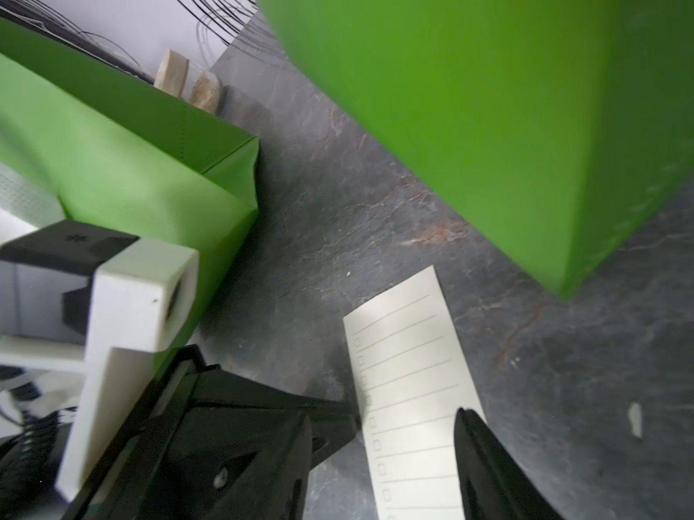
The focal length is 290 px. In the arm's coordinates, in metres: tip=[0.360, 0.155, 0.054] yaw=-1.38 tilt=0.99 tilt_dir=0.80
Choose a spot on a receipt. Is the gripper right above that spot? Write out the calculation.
Receipt: at (405, 382)
Going straight down, the gripper lands at: (450, 407)
Gap right in the image ≈ -0.024 m
Gap up in the image ≈ 0.008 m
Image right, in the arm's axes = (cos(yaw), sin(yaw)) = (cos(-1.38), sin(-1.38)) = (0.190, -0.982)
Image up, in the arm's axes = (-sin(yaw), cos(yaw)) = (0.982, 0.190)
Move = gap right × image right + gap up × image up = -0.024 × (0.190, -0.982) + 0.008 × (0.982, 0.190) = (0.003, 0.025) m
New position = tip + move = (0.360, 0.155) + (0.003, 0.025) = (0.363, 0.180) m
Distance to move = √(0.003² + 0.025²) = 0.025 m
Lined up (within 0.02 m)? 0.025 ≥ 0.02, so no
